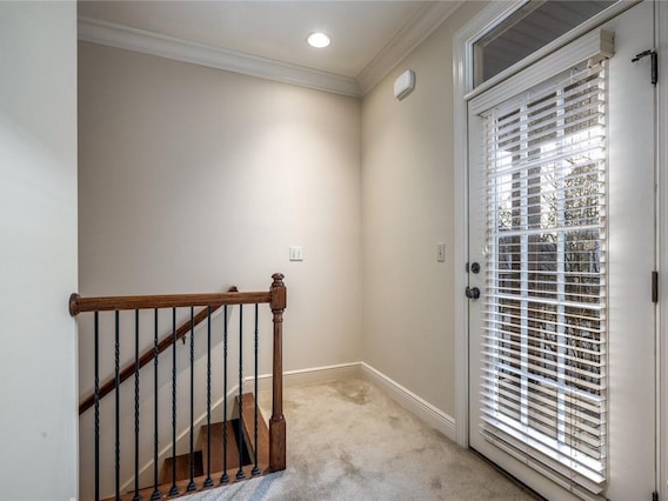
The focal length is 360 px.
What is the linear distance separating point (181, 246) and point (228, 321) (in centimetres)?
67

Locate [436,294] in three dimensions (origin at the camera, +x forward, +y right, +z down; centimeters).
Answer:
(225, 66, 28)

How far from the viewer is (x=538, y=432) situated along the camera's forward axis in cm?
157

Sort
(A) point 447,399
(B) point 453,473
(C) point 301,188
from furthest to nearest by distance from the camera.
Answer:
(C) point 301,188 > (A) point 447,399 > (B) point 453,473

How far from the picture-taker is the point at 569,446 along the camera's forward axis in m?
1.43

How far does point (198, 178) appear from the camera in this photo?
2.76 meters

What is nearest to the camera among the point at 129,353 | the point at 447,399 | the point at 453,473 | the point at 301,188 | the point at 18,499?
the point at 18,499

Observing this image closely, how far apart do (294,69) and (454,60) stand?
143 cm

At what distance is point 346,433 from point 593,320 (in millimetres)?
1518

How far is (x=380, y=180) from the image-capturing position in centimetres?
293

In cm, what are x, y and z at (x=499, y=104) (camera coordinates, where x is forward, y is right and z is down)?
(177, 84, -74)

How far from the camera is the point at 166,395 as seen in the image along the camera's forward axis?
2658 mm

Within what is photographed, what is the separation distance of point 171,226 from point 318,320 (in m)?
1.39

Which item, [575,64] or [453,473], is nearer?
[575,64]

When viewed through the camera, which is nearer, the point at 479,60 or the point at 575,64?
the point at 575,64

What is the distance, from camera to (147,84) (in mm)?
2640

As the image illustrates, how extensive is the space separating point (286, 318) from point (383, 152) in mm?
1584

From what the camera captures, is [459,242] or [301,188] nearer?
[459,242]

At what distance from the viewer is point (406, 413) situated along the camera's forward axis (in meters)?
2.45

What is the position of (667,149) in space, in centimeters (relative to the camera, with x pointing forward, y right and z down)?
(114, 110, -33)

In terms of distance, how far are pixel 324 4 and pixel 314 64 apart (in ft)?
2.35

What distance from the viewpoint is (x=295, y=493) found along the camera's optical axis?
1.66 m

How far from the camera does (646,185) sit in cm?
120
